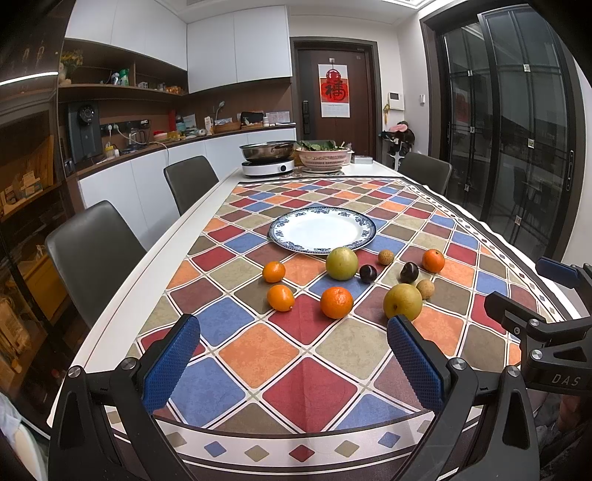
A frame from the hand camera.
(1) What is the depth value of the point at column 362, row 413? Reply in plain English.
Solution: Measured from the camera, the point at column 362, row 413 is 16.1 cm away.
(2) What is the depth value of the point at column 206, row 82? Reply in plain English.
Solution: Measured from the camera, the point at column 206, row 82 is 159.7 cm away.
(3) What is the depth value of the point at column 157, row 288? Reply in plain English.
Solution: Measured from the camera, the point at column 157, row 288 is 33.7 cm away.
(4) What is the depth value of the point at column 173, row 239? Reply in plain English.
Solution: Measured from the camera, the point at column 173, row 239 is 49.4 cm away.
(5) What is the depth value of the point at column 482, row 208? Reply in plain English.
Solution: Measured from the camera, the point at column 482, row 208 is 123.4 cm away.
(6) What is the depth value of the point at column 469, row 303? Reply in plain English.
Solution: Measured from the camera, the point at column 469, row 303 is 25.3 cm away.
